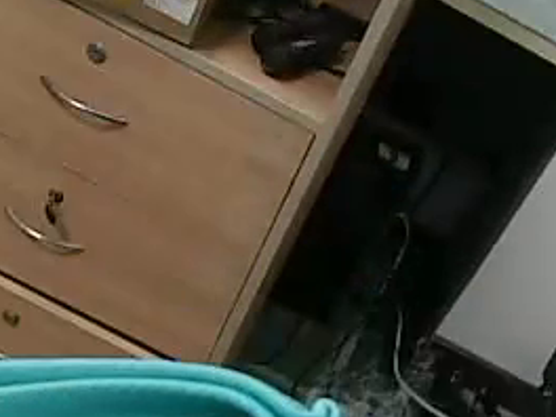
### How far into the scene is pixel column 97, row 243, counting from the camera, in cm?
Roughly 109.0 cm.

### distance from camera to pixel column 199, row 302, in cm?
Roughly 110.2 cm.

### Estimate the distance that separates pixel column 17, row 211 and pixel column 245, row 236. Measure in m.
Roughly 0.253 m.

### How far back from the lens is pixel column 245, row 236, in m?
Roughly 1.050 m.

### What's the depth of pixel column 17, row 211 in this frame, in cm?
Roughly 109.0 cm.

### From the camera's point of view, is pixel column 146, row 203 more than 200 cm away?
No.

